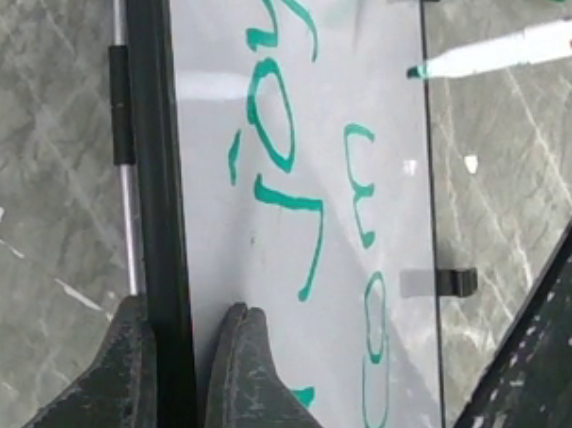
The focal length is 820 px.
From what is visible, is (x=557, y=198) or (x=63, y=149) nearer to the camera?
(x=63, y=149)

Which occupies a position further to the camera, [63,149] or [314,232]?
[63,149]

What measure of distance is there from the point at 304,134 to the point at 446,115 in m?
0.252

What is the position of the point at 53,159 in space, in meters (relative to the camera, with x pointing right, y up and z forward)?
(-0.101, 0.024, 0.347)

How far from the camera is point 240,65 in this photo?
6.20 inches

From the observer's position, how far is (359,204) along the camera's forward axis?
0.252m

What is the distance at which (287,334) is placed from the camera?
17.7 cm

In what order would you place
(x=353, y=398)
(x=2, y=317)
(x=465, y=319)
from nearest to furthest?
(x=353, y=398), (x=2, y=317), (x=465, y=319)

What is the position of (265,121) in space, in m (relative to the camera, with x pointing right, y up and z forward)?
(-0.004, 0.019, 0.169)

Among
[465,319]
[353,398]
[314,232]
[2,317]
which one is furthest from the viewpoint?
[465,319]

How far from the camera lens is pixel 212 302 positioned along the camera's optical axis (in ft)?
0.446

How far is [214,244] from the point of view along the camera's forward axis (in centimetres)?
14.0

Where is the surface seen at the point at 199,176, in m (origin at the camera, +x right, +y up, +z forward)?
(-0.014, 0.006, 0.135)

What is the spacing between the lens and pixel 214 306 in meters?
0.137

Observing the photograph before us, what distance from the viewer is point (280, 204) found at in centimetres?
17.5

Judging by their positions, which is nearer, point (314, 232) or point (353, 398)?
point (314, 232)

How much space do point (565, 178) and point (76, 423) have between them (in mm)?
421

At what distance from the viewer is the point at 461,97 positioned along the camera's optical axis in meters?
0.437

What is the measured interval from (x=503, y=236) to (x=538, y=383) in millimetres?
85

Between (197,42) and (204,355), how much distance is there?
0.053m

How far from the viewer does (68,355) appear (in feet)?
1.148

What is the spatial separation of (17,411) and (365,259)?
178mm
